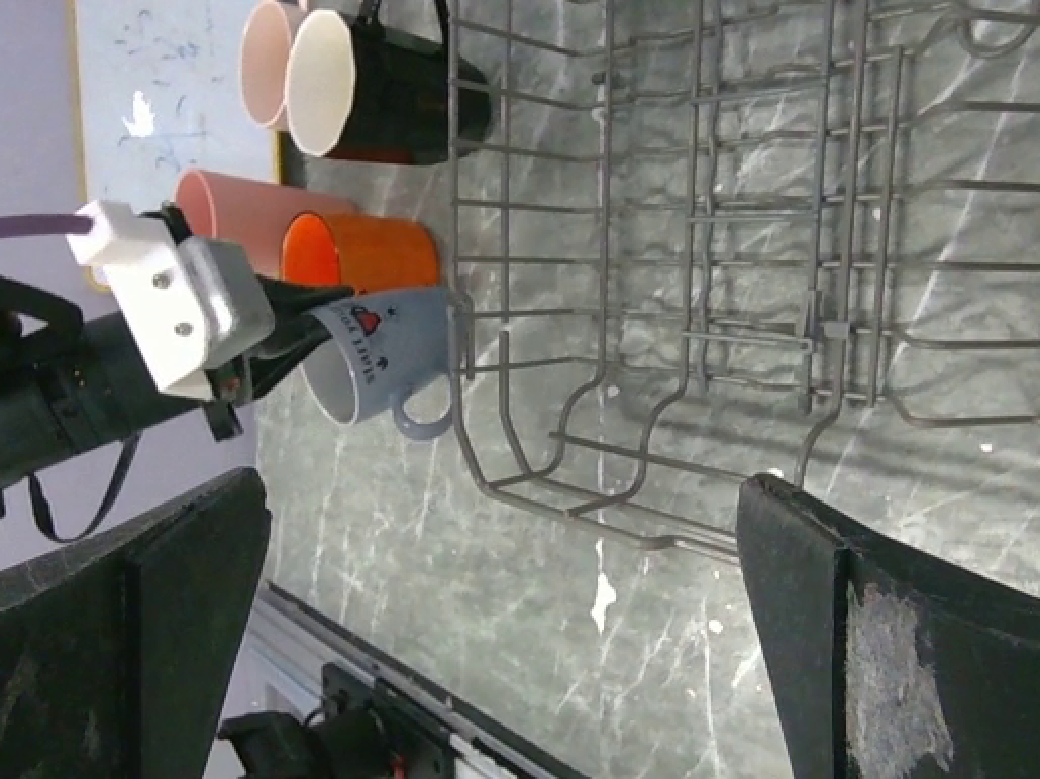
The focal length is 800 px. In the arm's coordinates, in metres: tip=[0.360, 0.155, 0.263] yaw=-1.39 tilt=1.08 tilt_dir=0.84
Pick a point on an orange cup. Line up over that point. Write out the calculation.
Orange cup: at (366, 253)
Spot straight below the gripper: (997, 387)
Offset right in the image ~ -0.367 m
Offset up in the image ~ 0.065 m
Image right, in the arm's axes = (cos(yaw), sin(yaw)) = (cos(-1.39), sin(-1.39)) = (0.180, -0.984)
Image up, in the arm's axes = (-sin(yaw), cos(yaw)) = (0.984, 0.180)
Move = offset right * image right + offset up * image up = -0.367 * (0.180, -0.984) + 0.065 * (0.984, 0.180) = (-0.002, 0.373) m
New position = tip + move = (0.360, 0.155) + (-0.002, 0.373) = (0.358, 0.528) m
Length of the move = sqrt((-0.002)**2 + 0.373**2) = 0.373 m
Lined up to begin with (within 0.02 m)? 0.373 >= 0.02, so no
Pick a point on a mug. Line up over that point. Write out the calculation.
Mug: at (366, 91)
Spot straight below the gripper: (997, 387)
Offset right in the image ~ -0.296 m
Offset up in the image ~ 0.151 m
Image right, in the arm's axes = (cos(yaw), sin(yaw)) = (cos(-1.39), sin(-1.39)) = (0.180, -0.984)
Image up, in the arm's axes = (-sin(yaw), cos(yaw)) = (0.984, 0.180)
Move = offset right * image right + offset up * image up = -0.296 * (0.180, -0.984) + 0.151 * (0.984, 0.180) = (0.095, 0.318) m
New position = tip + move = (0.360, 0.155) + (0.095, 0.318) = (0.455, 0.473) m
Length of the move = sqrt(0.095**2 + 0.318**2) = 0.332 m
Lined up to begin with (within 0.02 m)? 0.332 >= 0.02, so no
